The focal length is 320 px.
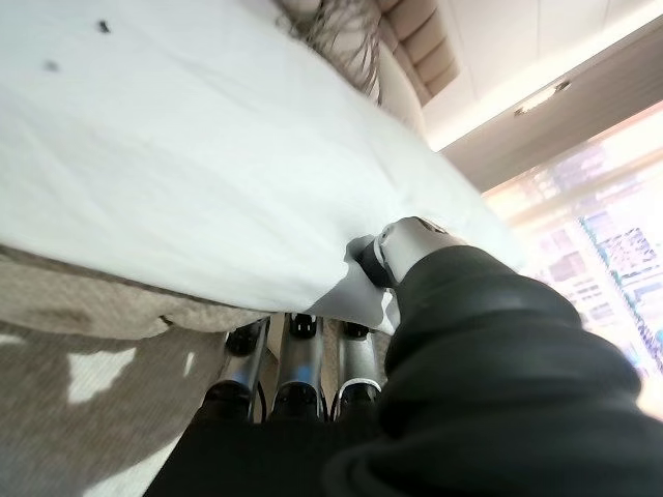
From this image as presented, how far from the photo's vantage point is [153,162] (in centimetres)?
9.4

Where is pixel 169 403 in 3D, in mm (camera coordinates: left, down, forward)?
(87, 82, 174)

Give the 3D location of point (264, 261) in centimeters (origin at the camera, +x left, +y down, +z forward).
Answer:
(2.2, 0.3, 10.7)

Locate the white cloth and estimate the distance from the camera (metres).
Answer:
(208, 186), 0.100 metres

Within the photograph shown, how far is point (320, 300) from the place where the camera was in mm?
118

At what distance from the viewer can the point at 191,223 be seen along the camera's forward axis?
98mm

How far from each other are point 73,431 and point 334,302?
0.135m

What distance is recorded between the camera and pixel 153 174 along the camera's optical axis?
9.4 cm

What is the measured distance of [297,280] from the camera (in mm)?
113

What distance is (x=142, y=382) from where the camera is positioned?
6.67 inches

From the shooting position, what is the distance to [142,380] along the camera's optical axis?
17.0 centimetres

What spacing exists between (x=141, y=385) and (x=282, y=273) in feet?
0.389

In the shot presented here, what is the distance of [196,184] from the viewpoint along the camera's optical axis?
98 millimetres
